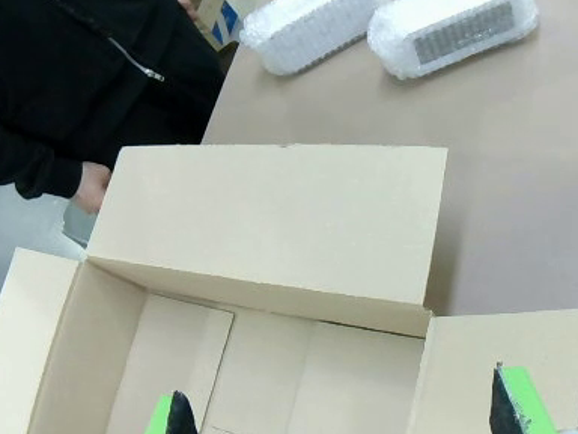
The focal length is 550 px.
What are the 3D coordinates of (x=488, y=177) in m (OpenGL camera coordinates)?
(0.186, 0.038, -0.485)

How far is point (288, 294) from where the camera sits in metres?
0.430

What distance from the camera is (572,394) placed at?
23.7cm

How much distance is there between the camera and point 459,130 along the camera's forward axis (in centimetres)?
51.7

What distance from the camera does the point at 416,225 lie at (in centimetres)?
37.8

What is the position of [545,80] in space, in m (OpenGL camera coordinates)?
(0.258, 0.141, -0.497)

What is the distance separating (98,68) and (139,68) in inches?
2.62

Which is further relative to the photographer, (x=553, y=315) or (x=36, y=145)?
(x=36, y=145)

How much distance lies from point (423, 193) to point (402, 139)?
0.171 meters

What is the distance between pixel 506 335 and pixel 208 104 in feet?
2.499

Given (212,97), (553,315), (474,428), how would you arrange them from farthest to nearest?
(212,97) → (474,428) → (553,315)

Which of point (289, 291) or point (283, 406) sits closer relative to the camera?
point (289, 291)

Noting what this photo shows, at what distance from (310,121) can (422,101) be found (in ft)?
0.416

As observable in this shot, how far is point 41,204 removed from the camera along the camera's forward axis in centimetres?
239.1

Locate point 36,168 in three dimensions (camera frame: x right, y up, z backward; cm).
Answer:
(-38.8, 7.7, -77.5)

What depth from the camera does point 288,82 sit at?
2.114 feet

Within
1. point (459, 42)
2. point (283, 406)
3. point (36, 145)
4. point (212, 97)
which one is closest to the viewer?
point (283, 406)

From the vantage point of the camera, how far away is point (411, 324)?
413 millimetres

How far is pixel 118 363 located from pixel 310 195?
1.015 feet

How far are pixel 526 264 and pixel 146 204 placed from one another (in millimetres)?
351

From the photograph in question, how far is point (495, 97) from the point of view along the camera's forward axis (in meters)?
0.515

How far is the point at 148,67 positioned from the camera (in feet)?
2.641

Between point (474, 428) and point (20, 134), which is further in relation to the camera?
point (20, 134)
